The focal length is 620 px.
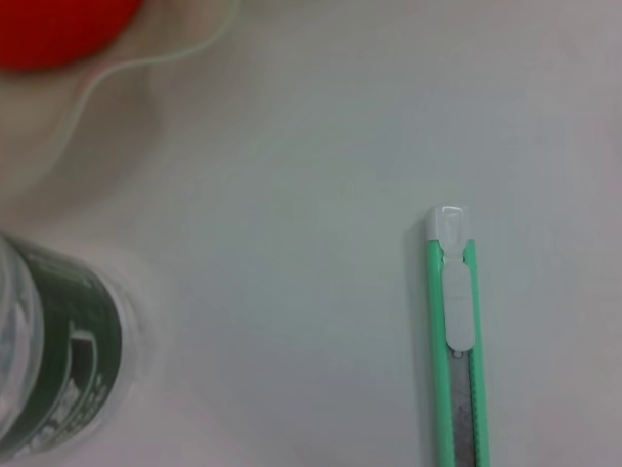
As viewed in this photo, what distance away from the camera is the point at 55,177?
0.224 metres

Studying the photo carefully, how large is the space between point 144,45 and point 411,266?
0.406ft

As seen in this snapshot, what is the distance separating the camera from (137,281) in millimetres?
215

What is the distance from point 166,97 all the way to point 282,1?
5.7cm

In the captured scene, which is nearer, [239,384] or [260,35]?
[239,384]

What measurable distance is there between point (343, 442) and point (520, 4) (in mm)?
170

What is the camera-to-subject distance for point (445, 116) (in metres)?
0.225

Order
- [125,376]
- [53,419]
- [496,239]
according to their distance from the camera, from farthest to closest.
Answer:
[496,239] → [125,376] → [53,419]

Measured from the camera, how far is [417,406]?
0.670ft

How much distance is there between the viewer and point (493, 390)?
8.06 inches

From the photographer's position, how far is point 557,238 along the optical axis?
8.47 inches

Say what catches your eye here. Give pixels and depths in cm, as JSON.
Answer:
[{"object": "bottle", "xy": [46, 364], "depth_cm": 13.5}, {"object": "green art knife", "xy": [457, 343], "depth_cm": 19.7}]

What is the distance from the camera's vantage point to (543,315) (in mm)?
210

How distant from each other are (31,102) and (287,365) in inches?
5.13

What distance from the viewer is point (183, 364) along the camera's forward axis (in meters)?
0.209

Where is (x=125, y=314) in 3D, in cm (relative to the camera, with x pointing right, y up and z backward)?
(-5.8, -2.5, -19.5)

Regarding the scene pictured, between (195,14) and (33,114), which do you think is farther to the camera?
(33,114)

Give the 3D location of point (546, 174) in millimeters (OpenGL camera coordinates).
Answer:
(82, 21, -220)
